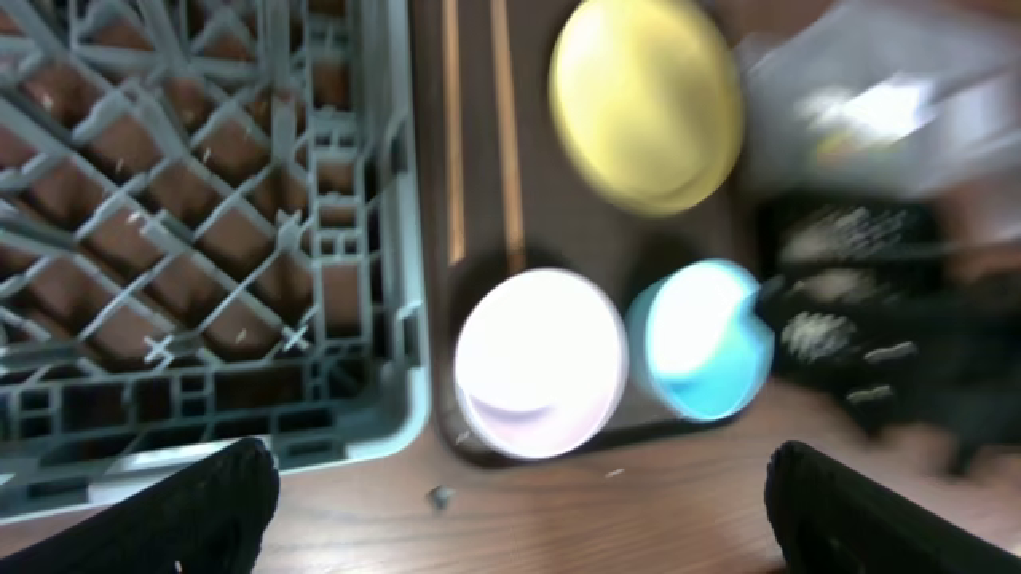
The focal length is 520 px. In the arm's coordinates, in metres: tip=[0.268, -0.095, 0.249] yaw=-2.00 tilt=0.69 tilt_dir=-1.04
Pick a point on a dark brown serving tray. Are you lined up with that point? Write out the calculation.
Dark brown serving tray: at (626, 249)
Where the gripper would land if lowered vertically: (341, 375)
Error right in the picture ~ 0.220 m
Error up in the picture ~ 0.095 m
Picture right, in the arm's axes = (cos(yaw), sin(yaw)) = (cos(-2.00), sin(-2.00)) = (-0.416, -0.909)
Picture up, in the arm's axes = (-sin(yaw), cos(yaw)) = (0.909, -0.416)
Move = error right * picture right + error up * picture up = 0.220 * (-0.416, -0.909) + 0.095 * (0.909, -0.416) = (-0.005, -0.240) m
Target = tip + move = (0.268, -0.095) + (-0.005, -0.240) = (0.263, -0.335) m
Distance to move = sqrt((-0.005)**2 + (-0.240)**2) = 0.240 m
Lined up (within 0.02 m)? 0.240 >= 0.02, so no
